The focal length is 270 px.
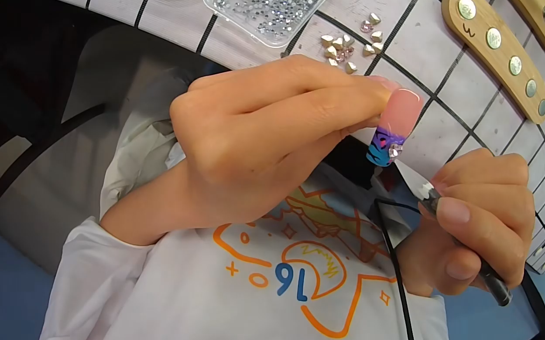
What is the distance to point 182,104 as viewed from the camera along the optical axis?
0.088m

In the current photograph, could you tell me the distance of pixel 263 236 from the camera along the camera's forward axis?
0.746ft

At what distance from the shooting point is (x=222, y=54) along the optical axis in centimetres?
11.8

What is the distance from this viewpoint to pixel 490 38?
0.092 m

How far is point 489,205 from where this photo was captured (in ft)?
0.230

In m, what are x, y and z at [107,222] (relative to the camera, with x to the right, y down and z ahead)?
(-0.171, 0.054, 0.235)

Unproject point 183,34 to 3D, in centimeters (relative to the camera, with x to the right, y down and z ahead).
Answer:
(-4.3, -6.6, 11.3)

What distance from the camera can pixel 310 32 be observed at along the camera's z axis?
111mm

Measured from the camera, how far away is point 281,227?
0.249 metres

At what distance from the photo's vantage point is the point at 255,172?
85mm

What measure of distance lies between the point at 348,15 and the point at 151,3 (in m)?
0.096

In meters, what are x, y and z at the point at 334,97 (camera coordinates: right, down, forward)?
(0.020, -0.023, 0.083)

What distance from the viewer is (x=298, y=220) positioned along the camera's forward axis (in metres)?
0.267
